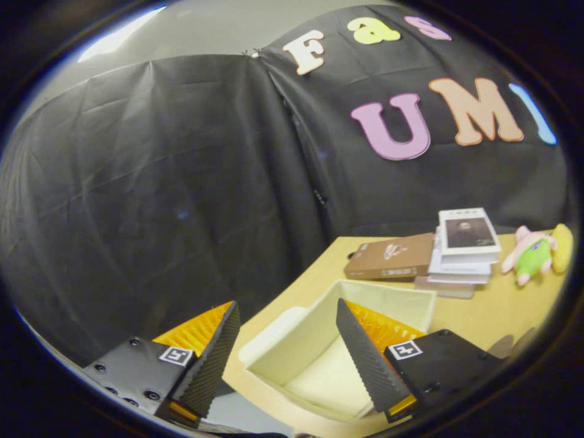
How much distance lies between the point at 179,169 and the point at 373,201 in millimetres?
859

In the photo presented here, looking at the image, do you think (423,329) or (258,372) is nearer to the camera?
(423,329)

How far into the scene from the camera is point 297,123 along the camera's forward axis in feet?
3.209

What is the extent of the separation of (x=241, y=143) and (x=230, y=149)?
0.064 meters

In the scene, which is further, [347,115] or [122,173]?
[347,115]

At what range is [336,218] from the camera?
108.2cm

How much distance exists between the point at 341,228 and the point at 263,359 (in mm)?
936

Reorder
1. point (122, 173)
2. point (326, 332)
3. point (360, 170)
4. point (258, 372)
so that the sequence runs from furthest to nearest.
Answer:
point (360, 170), point (122, 173), point (326, 332), point (258, 372)

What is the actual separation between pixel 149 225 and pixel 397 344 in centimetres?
72.0

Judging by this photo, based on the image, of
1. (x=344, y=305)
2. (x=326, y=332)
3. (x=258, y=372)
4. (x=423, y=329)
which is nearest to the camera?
(x=344, y=305)

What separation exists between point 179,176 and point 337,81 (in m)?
0.861

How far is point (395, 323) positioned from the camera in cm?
9.3

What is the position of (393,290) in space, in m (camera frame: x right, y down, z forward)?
(0.165, 0.130, 0.272)

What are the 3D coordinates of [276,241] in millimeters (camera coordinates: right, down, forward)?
(-67, 109, 854)

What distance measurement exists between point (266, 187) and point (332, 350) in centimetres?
72.8

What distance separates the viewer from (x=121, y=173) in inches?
19.33

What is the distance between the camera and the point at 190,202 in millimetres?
649

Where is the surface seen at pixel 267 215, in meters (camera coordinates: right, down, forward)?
(-0.104, -0.020, 0.837)

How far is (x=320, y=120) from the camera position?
2.958 feet

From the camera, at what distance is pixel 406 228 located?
0.833 metres

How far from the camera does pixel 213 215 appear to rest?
0.700 meters

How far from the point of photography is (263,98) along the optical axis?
0.882 meters
